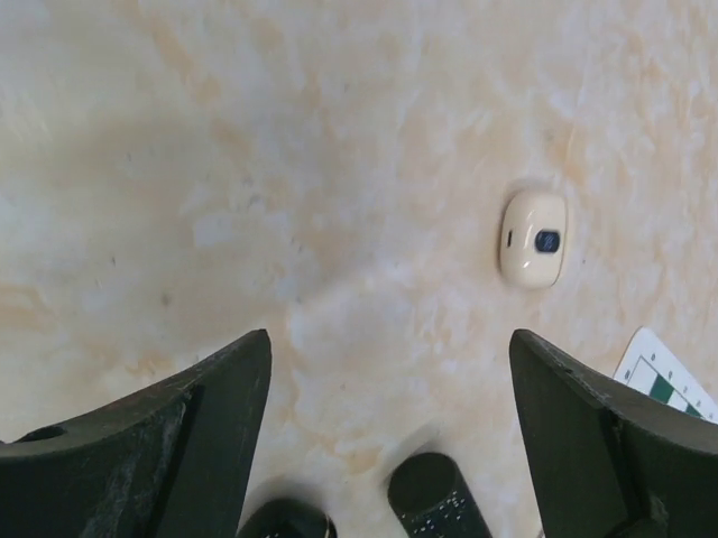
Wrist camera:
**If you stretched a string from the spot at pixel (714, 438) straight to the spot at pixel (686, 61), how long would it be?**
Somewhere around 36.0 cm.

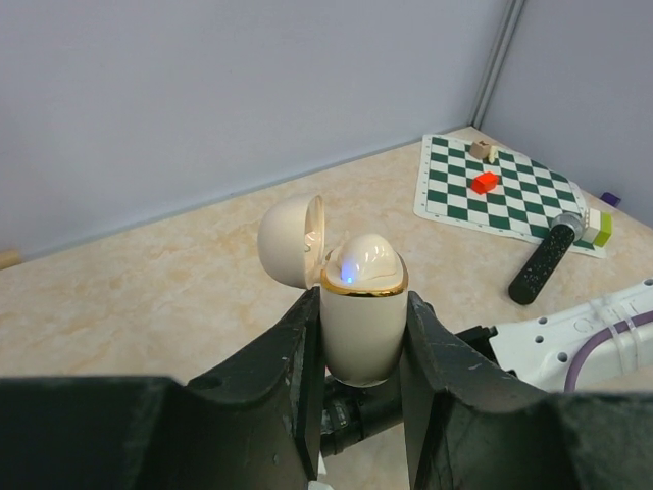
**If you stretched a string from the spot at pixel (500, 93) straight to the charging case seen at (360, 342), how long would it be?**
Somewhere around 107.1 cm.

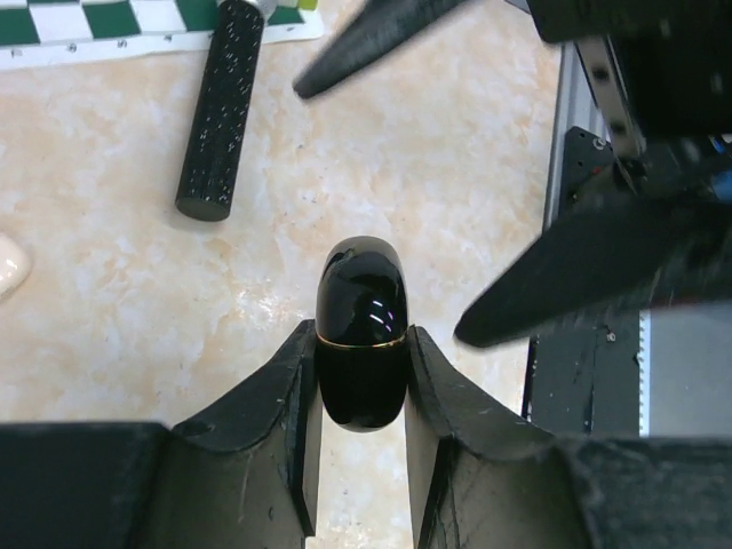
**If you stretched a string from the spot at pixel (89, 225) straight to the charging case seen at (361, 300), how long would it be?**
Somewhere around 30.4 cm.

